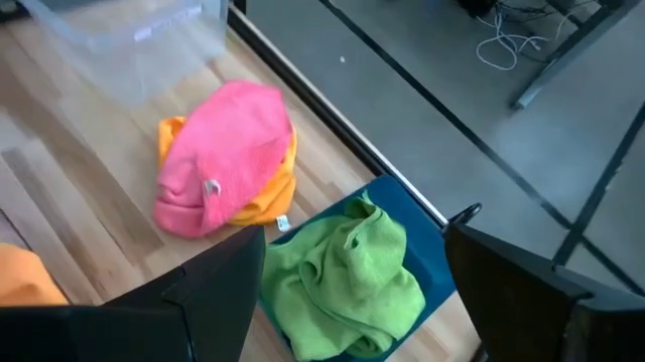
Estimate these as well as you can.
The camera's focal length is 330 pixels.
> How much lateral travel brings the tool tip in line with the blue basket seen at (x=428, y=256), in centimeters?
right: 13.8
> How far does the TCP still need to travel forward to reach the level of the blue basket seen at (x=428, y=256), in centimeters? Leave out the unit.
32.1
